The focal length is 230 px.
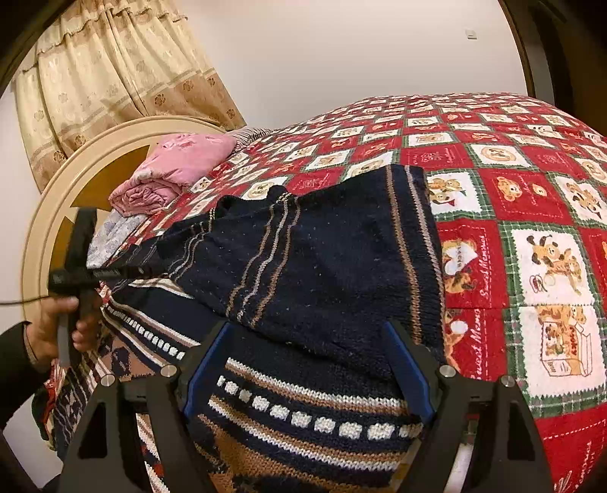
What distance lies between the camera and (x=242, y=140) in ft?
3.857

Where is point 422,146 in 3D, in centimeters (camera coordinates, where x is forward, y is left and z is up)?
(28.8, -17.5, 17.2)

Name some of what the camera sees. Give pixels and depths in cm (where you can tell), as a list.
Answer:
- patterned band (304,413)
- cream headboard (46,212)
- beige curtain (114,76)
- sweater (334,266): 16.3 cm

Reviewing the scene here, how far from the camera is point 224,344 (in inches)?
3.92

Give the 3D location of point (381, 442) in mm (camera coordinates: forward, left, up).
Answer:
(74, -33, -79)

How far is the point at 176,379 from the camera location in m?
0.067

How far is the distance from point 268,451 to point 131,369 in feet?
0.601

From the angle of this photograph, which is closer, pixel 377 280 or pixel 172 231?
pixel 377 280

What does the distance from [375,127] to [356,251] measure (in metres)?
0.476

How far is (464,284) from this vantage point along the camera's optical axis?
0.405 ft

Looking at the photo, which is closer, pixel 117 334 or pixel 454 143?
pixel 117 334

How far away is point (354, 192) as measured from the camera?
0.206 m

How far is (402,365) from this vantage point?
82 mm

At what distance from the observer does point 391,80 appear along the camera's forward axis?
1.305 metres

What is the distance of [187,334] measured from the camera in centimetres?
18.5

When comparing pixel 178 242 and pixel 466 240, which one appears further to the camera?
pixel 178 242

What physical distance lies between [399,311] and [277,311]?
0.080m

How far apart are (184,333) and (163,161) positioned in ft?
2.936
